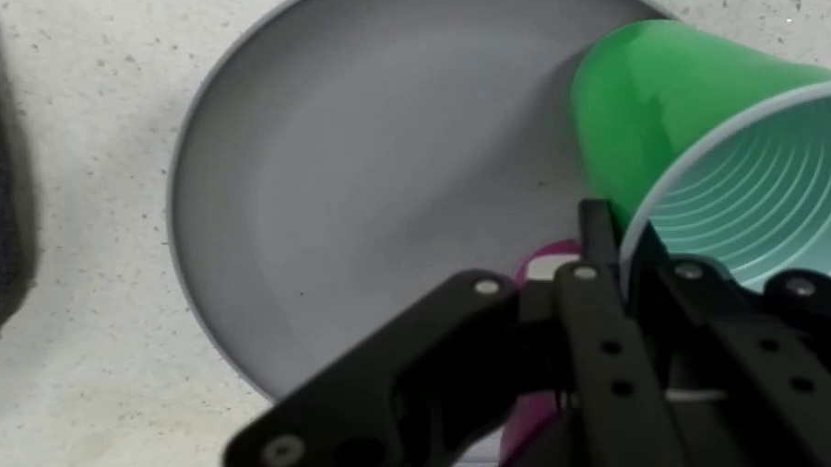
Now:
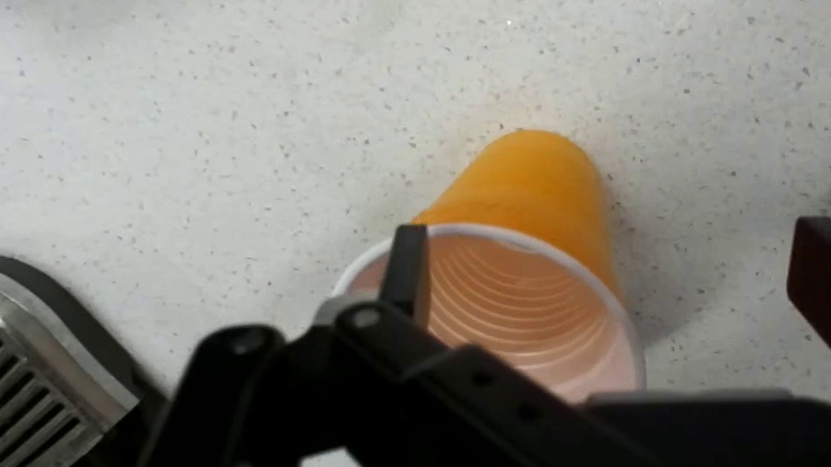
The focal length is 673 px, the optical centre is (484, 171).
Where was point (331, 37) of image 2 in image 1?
[50, 456]
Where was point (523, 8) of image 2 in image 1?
[199, 456]
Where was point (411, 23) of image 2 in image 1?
[115, 455]
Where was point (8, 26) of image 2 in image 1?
out of view
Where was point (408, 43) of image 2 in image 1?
[112, 465]
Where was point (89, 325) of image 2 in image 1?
out of view
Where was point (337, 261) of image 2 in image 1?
out of view
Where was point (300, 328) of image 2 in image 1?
out of view
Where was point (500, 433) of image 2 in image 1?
on the gripper
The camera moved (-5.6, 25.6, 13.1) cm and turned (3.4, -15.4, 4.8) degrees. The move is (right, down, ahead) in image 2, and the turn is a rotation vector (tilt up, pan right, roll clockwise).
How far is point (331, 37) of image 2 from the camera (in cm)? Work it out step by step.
In image 1: (50, 456)
Lens distortion: small
Without the rotation = (50, 456) rotated by (-3.4, 15.4, -4.8) degrees = (288, 493)
Parallax in y = 493 - 37 = 456 px
Pixels from centre = 493 - 171 = 322 px
Depth = (focal length × move down - pixels from centre × move ahead) / parallax = (673 × 25.6 - 322 × 13.1) / 456 = (17228.8 - 4218.2) / 456 = 13010.6 / 456 = 28.5 cm
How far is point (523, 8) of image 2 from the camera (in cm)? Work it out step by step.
In image 1: (199, 456)
Lens distortion: small
Without the rotation = (199, 456) rotated by (-3.4, 15.4, -4.8) degrees = (415, 498)
Parallax in y = 498 - 8 = 490 px
Pixels from centre = 498 - 171 = 327 px
Depth = (focal length × move down - pixels from centre × move ahead) / parallax = (673 × 25.6 - 327 × 13.1) / 490 = (17228.8 - 4283.7) / 490 = 12945.1 / 490 = 26.4 cm
